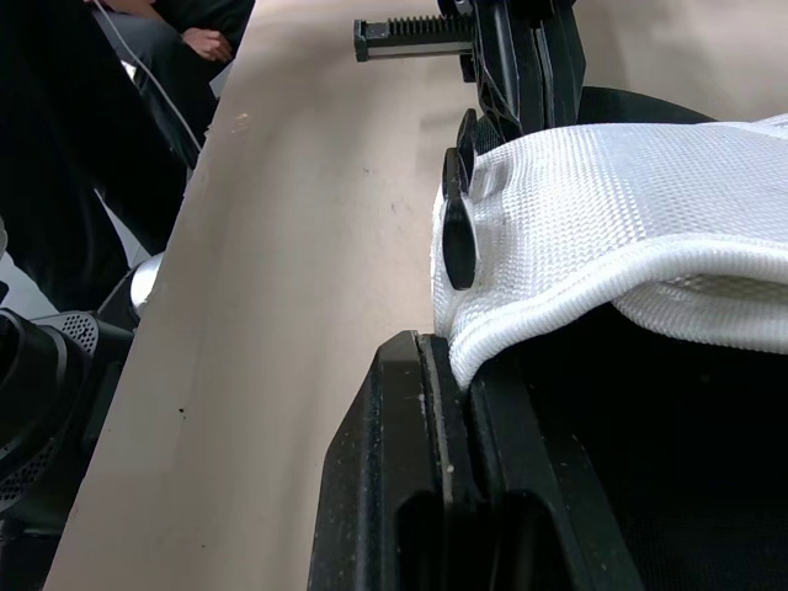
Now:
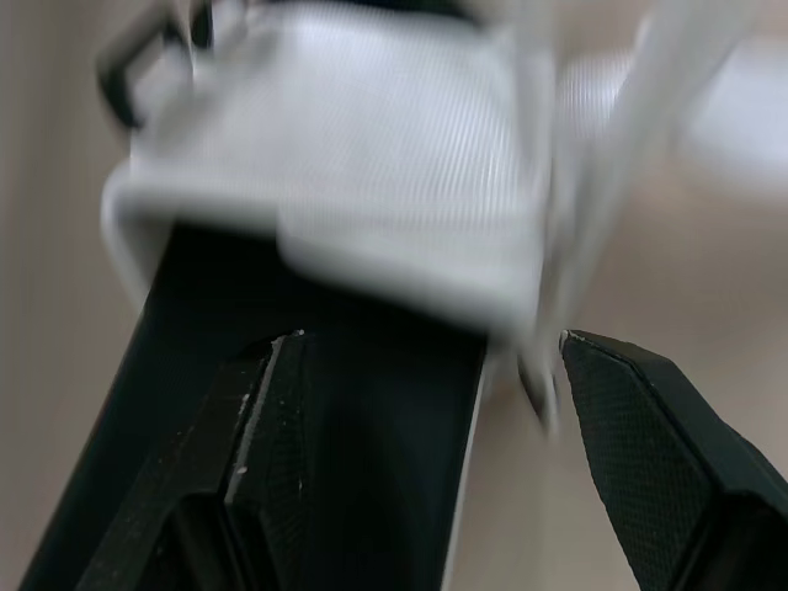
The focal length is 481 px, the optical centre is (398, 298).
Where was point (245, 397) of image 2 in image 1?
on the gripper
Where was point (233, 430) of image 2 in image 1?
on the gripper
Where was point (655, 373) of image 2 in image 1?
on the gripper
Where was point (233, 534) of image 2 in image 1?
on the gripper
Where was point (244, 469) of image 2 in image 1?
on the gripper
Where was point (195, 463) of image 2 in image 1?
on the gripper
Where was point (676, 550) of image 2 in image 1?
on the gripper
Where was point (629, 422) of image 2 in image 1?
on the gripper
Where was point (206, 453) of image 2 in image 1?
on the gripper
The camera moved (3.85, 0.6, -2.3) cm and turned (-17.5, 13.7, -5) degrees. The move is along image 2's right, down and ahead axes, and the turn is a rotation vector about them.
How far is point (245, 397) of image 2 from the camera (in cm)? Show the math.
In image 1: it moves with the camera, so can't triangulate
Depth ≈ 6.7 cm
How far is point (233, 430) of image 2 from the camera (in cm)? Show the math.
In image 1: it moves with the camera, so can't triangulate
Depth ≈ 6.2 cm
